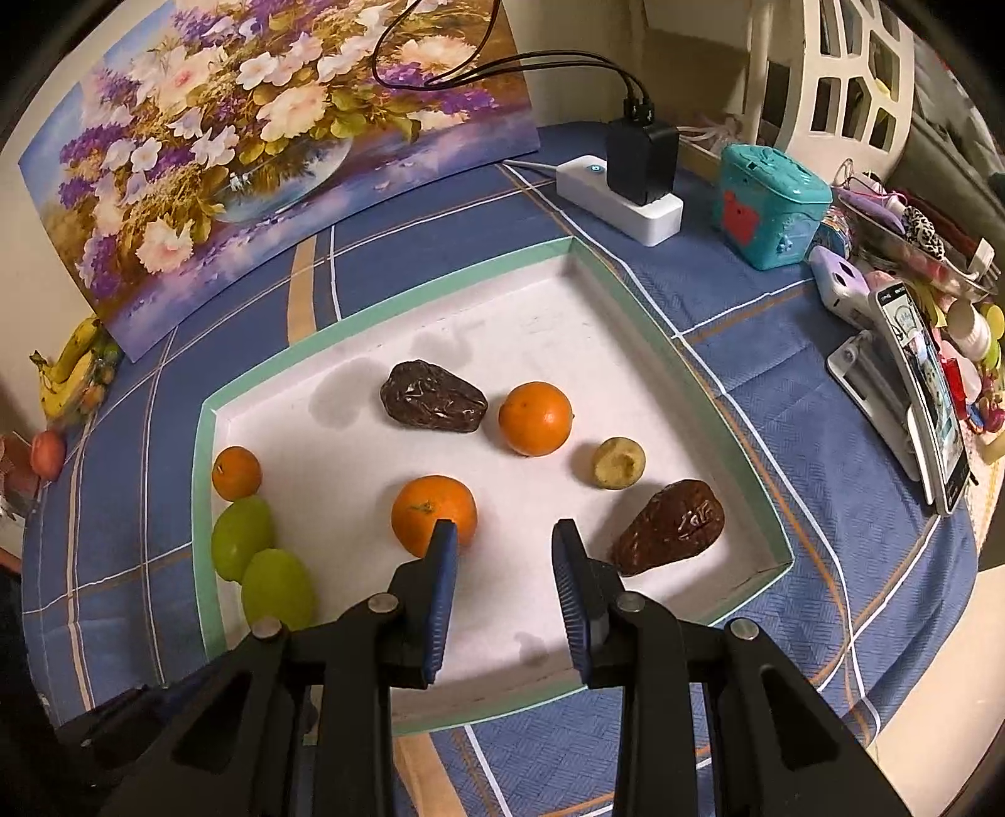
If a vertical line swept across the image from left to right, which would it hit last: the flower painting or the small yellow fruit at pixel (619, 462)?
Answer:
the small yellow fruit
After rotating the image 360 degrees, does the flower painting appear to the left of the small yellow fruit at pixel (619, 462)?
Answer:
yes
A shout from the camera bounces off each object. Which of the flower painting or the small yellow fruit at pixel (619, 462) sends its echo back quicker?
Answer:
the small yellow fruit
Suppose a lens blur is added that grows stronger with distance from the camera. Which of the white power strip or the small yellow fruit at pixel (619, 462) would be less blurred?
Answer:
the small yellow fruit
